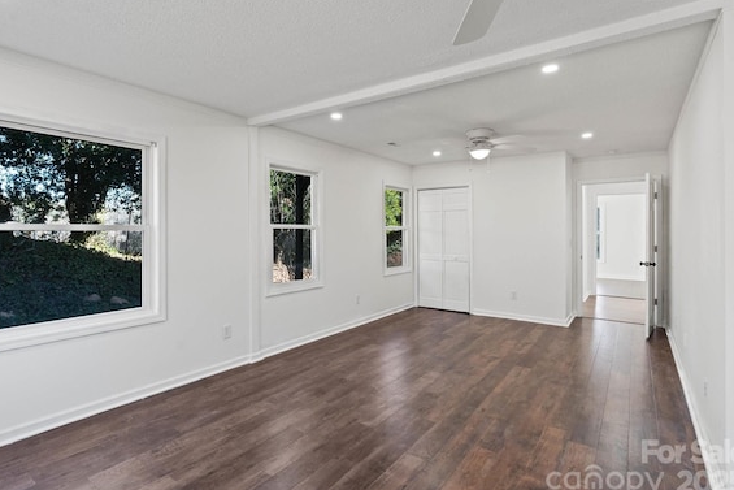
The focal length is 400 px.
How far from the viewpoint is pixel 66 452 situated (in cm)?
245

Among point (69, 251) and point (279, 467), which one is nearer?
point (279, 467)

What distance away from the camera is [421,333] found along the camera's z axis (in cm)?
525

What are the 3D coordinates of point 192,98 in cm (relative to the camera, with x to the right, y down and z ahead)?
(-154, -129, 346)

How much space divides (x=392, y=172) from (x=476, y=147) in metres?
2.18

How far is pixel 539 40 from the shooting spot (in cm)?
245

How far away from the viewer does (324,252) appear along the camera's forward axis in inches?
199

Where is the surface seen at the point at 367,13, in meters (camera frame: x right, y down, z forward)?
(0.00, -1.26, 2.14)

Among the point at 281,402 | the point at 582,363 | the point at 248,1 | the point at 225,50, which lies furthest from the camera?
the point at 582,363

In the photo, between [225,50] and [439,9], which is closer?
[439,9]

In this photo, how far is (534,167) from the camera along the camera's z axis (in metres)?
5.78

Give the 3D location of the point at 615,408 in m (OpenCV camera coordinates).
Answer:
(1.86, 1.23, 3.05)

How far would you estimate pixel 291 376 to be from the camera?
3.71 metres

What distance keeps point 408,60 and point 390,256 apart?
4.18 m

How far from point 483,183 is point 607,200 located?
255 inches

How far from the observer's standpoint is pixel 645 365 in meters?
4.01

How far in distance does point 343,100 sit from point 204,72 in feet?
3.64

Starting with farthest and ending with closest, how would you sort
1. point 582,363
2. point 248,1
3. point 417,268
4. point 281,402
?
point 417,268
point 582,363
point 281,402
point 248,1

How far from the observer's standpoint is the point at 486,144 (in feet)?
14.3

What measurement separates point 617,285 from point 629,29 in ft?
29.0

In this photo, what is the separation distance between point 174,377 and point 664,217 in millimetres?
6286

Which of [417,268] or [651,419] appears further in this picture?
[417,268]

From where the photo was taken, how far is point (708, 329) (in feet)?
8.19
